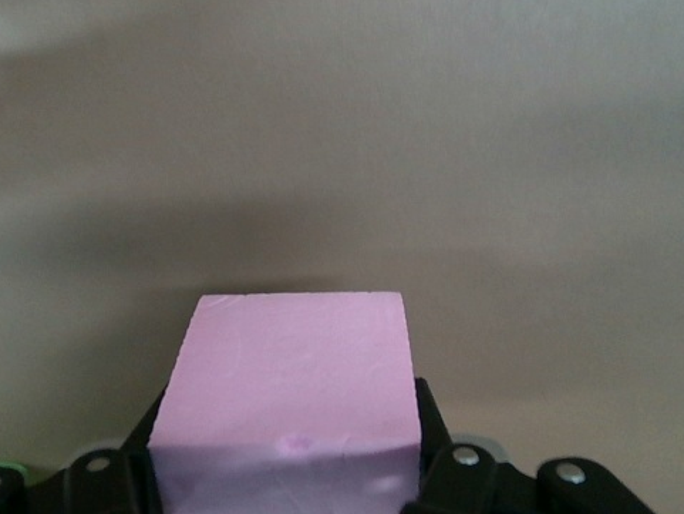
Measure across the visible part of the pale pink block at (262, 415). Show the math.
True span ~ 6.1 cm
Edges: (158, 415), (417, 415)
Apparent span = 417 - 158 = 259 px
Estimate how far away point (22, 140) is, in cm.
24.3
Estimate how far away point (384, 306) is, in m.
0.161
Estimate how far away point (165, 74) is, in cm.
23.6
